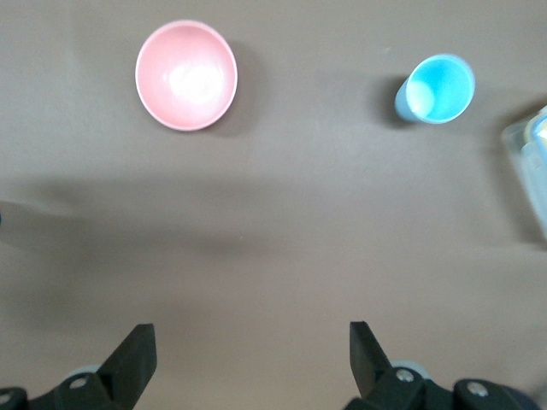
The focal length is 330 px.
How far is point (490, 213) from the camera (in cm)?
48.4
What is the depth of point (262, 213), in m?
0.503
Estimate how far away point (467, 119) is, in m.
0.467
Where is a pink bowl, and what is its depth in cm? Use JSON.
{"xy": [186, 76], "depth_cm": 46.5}
